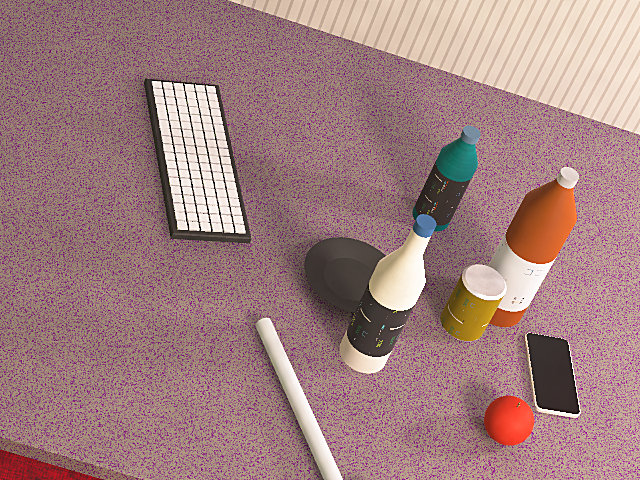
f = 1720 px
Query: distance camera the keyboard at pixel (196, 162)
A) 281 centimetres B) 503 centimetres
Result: A) 281 centimetres
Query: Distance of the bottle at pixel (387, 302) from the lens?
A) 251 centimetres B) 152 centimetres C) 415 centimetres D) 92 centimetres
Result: A) 251 centimetres
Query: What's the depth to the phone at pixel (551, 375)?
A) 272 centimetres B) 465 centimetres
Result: A) 272 centimetres
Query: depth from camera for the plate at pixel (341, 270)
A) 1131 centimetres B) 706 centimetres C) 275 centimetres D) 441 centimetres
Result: C) 275 centimetres
